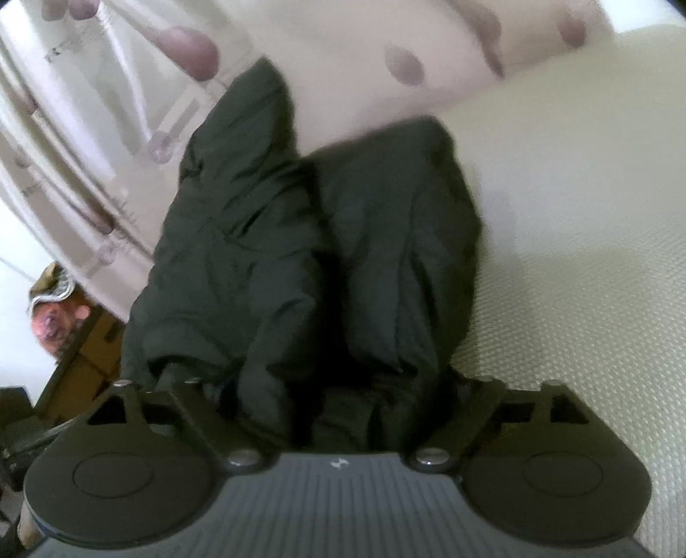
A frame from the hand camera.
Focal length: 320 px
[request] Pixel <106, 104> farther than pixel <355, 21> by? I need it in millimetres.
[reply] Around 158 mm
[request] Straight-line distance, pixel <521, 410> to pixel <470, 105>? I need it in millimetres.
[reply] Around 425 mm
[request] Tell me how far into the scene pixel <220, 479> sits, measured from the camera. I need it in millimetres.
[reply] Around 49 mm
[request] What is the depth value of pixel <180, 71>? I need it in millimetres.
[reply] Around 471 mm
[request] Which of pixel <521, 410> and pixel <481, 97> is at the greater distance from the camera?
[reply] Pixel <481, 97>
